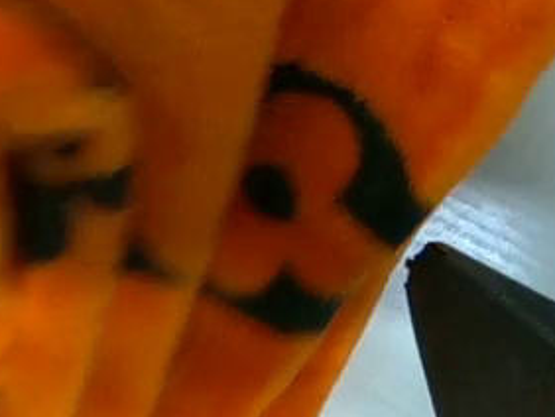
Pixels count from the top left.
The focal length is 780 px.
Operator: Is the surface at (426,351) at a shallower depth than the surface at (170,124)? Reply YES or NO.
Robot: NO
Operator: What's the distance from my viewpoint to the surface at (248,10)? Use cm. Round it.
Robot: 11 cm
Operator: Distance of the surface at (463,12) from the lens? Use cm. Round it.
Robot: 12 cm
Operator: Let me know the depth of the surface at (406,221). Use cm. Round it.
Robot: 13 cm
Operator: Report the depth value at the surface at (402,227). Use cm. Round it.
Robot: 13 cm
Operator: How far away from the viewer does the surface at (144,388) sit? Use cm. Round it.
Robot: 14 cm
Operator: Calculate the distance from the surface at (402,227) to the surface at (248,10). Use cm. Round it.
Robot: 4 cm
